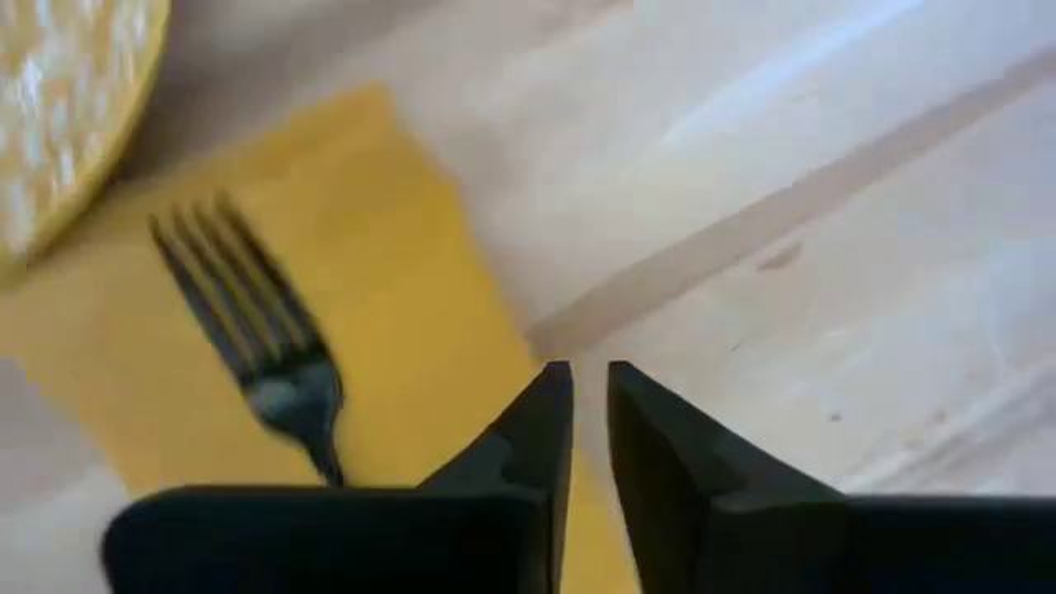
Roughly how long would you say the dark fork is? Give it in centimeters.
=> approximately 8.0 cm
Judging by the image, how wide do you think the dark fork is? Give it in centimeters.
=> approximately 2.6 cm
